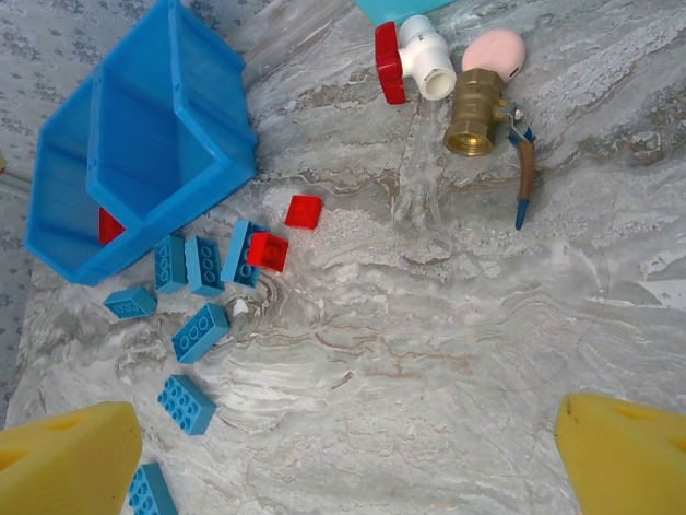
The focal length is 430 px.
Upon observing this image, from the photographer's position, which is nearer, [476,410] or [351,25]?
[476,410]

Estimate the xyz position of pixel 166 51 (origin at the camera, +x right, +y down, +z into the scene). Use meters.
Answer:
(-0.227, -0.265, 0.544)

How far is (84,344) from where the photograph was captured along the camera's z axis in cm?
59.8

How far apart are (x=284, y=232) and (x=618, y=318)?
11.68 inches

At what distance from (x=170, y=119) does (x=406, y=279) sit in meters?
0.450

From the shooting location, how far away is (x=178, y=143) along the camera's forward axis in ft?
1.943

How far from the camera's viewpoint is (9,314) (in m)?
0.766

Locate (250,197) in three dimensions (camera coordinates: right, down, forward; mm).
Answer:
(-104, -68, 482)

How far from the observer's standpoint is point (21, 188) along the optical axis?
2.782ft

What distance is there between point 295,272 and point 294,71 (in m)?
0.250

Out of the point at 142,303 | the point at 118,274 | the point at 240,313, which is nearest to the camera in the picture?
the point at 240,313

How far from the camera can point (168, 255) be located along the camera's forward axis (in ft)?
1.655

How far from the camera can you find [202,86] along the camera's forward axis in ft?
1.490

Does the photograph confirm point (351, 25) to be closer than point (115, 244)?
Yes

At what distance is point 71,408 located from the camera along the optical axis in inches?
22.58

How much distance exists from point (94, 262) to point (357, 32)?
0.421m

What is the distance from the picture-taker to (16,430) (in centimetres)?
7.7

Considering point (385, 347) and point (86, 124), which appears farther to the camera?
point (86, 124)

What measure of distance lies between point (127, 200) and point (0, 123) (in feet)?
1.488

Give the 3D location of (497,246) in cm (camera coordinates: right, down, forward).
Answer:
(11.3, -0.8, 31.1)

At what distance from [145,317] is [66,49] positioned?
420 mm

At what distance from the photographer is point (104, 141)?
0.489 metres

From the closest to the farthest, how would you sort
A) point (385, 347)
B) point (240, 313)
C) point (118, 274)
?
point (385, 347) → point (240, 313) → point (118, 274)
